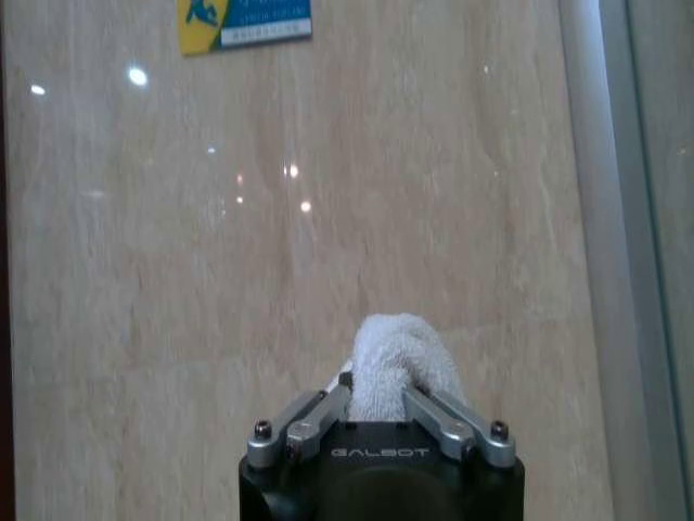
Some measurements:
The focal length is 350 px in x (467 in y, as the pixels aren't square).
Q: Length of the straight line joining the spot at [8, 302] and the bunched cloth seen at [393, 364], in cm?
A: 34.3
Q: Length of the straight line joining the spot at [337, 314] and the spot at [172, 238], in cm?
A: 15.3
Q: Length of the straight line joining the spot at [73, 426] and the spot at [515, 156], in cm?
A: 42.0
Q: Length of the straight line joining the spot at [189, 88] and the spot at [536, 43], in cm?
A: 31.6
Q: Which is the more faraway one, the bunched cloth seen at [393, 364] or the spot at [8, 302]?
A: spot at [8, 302]
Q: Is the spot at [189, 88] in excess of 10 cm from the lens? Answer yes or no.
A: Yes.
